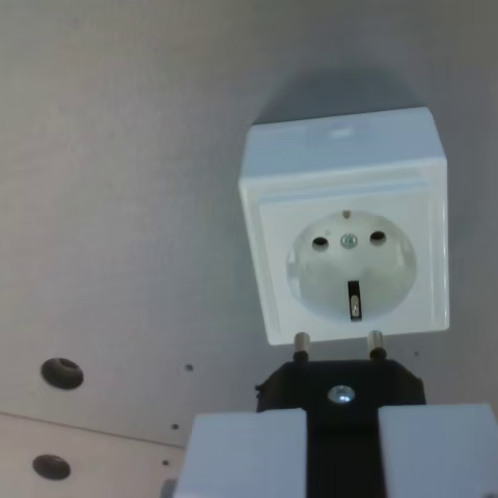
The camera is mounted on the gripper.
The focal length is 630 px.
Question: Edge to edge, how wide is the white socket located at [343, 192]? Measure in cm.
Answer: Around 5.9cm

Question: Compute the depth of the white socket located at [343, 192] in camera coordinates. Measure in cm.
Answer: Around 18.0cm

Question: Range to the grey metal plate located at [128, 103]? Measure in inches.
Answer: Around 8.5in

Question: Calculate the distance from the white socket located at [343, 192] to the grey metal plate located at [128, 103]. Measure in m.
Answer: Around 0.089m

